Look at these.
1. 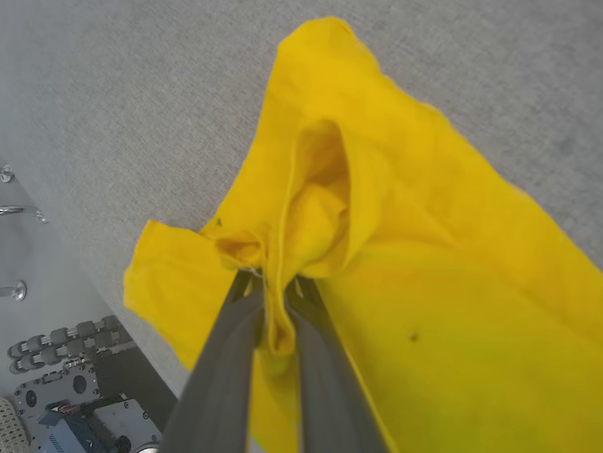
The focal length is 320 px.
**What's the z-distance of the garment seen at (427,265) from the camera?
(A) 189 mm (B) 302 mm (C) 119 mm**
C

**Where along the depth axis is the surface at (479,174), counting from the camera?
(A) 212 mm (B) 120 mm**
B

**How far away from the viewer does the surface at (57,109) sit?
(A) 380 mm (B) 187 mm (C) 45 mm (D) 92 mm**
B

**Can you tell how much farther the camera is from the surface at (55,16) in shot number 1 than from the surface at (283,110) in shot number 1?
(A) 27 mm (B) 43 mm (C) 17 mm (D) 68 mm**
D

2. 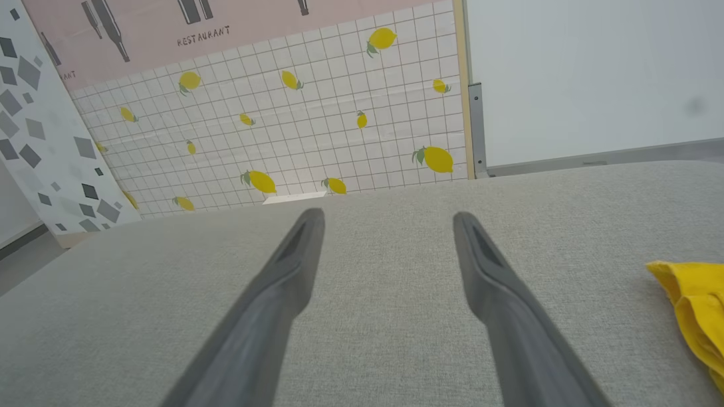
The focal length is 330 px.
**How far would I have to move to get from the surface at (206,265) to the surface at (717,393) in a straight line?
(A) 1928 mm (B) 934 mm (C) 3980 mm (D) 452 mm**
D

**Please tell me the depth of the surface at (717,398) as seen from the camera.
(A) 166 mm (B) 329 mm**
A

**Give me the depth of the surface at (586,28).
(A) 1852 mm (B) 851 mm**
B

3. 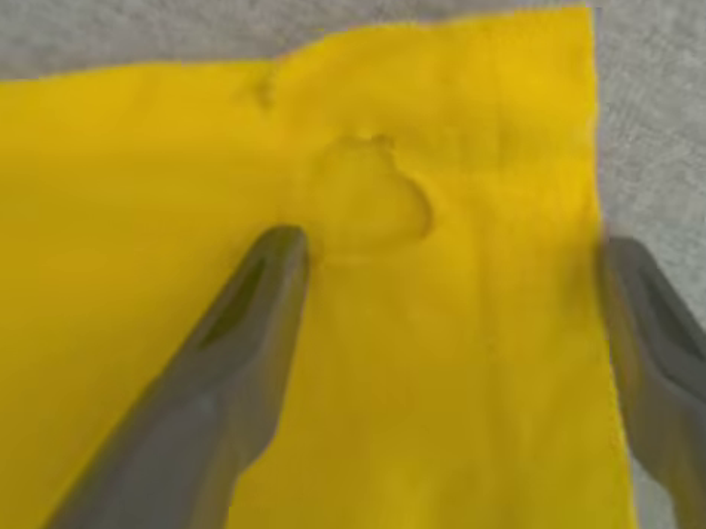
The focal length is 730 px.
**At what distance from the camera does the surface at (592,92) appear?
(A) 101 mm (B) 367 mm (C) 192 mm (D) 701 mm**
A

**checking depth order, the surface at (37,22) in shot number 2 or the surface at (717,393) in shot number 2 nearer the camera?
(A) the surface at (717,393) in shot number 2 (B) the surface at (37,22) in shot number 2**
A

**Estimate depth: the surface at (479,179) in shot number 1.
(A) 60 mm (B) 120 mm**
B

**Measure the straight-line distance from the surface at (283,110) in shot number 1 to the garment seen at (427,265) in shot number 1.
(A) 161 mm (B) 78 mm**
B

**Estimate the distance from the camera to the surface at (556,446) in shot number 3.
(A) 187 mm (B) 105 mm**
B

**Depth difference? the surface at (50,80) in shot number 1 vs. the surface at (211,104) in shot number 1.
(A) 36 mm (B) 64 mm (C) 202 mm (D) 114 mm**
A

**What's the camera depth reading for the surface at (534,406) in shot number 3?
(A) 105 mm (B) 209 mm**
A

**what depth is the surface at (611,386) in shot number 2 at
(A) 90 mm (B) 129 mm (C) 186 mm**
C

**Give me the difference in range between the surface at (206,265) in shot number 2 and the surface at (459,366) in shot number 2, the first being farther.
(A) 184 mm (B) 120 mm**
A

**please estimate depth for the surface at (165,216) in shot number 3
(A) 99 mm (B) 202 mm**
A

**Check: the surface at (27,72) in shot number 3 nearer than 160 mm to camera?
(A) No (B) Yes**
B

